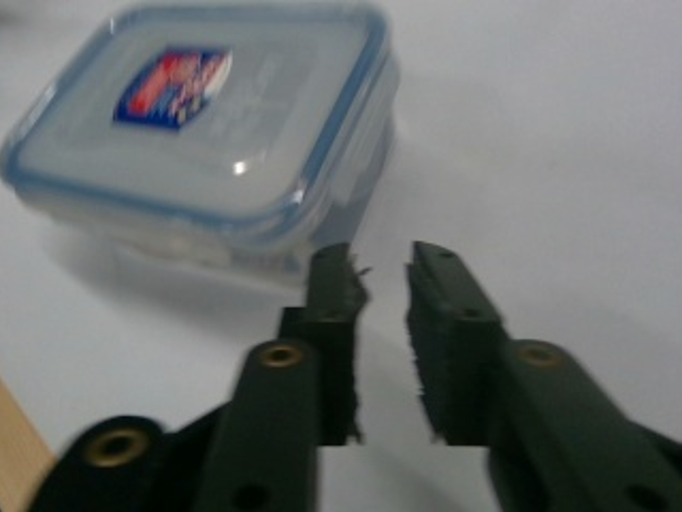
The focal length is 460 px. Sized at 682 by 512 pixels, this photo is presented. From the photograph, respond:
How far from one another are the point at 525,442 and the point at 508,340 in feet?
0.060

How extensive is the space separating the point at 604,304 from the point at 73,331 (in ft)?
0.613

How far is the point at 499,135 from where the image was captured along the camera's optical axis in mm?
172

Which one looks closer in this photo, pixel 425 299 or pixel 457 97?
pixel 425 299

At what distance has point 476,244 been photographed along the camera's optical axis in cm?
15.4

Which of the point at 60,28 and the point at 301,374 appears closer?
the point at 301,374

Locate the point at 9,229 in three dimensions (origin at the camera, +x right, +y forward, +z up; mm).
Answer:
(-154, 214, 12)

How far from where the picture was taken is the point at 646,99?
0.165 m

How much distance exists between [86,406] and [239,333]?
2.36 inches

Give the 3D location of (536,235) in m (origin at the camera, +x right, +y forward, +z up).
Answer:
(0.064, 0.151, 0.007)

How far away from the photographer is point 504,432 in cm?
7.0

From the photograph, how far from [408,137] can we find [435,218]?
39mm

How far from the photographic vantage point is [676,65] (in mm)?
168

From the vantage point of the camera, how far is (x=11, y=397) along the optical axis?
174mm

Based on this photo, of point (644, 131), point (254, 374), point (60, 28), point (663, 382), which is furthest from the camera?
point (60, 28)

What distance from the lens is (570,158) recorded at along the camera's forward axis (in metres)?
0.161

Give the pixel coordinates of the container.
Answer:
(199, 129)

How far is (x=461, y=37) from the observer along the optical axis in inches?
7.74
